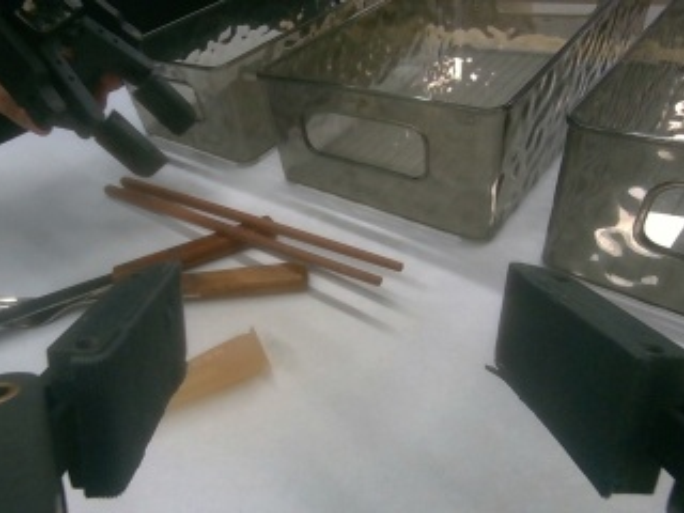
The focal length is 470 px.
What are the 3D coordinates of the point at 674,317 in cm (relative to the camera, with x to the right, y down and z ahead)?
(13.7, 2.5, 20.5)

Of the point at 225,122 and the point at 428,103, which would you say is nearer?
the point at 428,103

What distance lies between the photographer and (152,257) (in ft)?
0.861

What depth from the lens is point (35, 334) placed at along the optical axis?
0.794ft

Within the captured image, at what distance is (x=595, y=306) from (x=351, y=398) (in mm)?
128

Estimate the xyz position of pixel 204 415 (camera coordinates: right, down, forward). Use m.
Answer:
(-0.060, 0.069, 0.195)

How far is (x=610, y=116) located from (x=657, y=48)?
0.219ft

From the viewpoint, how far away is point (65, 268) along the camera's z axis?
28.3 cm

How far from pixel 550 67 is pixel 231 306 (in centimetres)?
19.4

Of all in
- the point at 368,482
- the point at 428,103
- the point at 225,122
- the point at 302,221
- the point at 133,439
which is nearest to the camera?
the point at 133,439

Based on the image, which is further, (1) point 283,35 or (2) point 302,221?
(1) point 283,35

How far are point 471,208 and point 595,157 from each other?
0.066 m

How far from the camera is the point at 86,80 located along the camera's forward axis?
0.935 feet

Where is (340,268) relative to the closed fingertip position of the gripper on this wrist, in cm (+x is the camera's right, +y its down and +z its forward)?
(0.1, -0.1, 12.8)

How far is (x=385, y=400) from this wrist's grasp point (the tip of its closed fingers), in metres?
0.097

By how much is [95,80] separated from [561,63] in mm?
272

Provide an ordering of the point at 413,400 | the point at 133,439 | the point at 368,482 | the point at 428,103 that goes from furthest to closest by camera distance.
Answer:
the point at 428,103 → the point at 413,400 → the point at 368,482 → the point at 133,439

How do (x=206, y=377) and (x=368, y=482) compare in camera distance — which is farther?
(x=206, y=377)

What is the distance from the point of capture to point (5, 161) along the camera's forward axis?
0.418 m

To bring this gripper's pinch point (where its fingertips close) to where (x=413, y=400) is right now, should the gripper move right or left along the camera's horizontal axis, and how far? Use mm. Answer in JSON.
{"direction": "right", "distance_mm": 30}

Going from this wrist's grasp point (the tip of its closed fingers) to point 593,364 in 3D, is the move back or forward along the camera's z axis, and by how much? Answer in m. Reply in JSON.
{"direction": "back", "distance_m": 0.037}

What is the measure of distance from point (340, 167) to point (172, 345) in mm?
208

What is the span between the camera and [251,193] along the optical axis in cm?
32.0

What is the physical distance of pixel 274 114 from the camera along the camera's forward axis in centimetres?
28.7

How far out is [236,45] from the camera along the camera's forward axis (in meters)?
0.472

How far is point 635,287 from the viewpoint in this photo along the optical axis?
0.208 metres

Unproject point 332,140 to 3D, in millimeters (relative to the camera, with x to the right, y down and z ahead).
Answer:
(-7, -81, 325)
